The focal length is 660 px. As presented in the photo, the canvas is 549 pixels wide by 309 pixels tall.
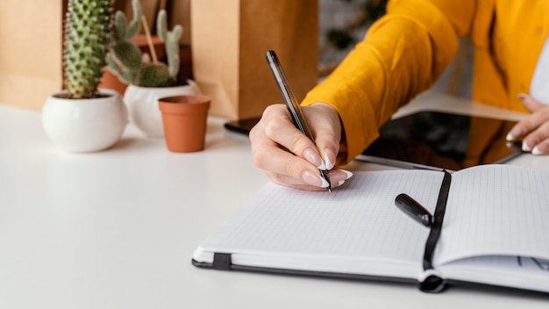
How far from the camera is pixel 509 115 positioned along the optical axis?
1306 mm

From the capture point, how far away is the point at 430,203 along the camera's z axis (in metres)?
0.68

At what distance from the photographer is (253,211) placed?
0.68m

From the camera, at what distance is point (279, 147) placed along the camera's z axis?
2.57 ft

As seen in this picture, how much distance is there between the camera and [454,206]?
0.65 meters

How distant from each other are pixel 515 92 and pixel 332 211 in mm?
949

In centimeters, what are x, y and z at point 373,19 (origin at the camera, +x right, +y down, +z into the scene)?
(53, -73, 359)

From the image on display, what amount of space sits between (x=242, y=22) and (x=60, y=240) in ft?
2.04

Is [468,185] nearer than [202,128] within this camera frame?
Yes

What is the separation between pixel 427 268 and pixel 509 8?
1030 mm

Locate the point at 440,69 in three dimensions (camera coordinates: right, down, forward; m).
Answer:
(0.33, -0.17, 1.33)

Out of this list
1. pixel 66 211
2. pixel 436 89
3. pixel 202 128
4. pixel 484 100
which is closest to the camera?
pixel 66 211

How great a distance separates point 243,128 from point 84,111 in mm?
268

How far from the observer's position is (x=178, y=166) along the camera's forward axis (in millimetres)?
942

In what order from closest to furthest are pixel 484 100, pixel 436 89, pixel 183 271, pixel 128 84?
pixel 183 271, pixel 128 84, pixel 484 100, pixel 436 89

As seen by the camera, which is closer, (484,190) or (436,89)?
(484,190)

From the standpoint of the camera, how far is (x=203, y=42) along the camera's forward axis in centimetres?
124

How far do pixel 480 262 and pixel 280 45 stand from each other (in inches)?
31.1

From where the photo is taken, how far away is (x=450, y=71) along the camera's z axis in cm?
206

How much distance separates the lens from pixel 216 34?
47.8 inches

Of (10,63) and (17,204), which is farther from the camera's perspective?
(10,63)

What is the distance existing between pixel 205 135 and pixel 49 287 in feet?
1.79

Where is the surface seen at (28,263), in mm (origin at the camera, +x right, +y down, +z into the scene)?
(-228, 101, 615)
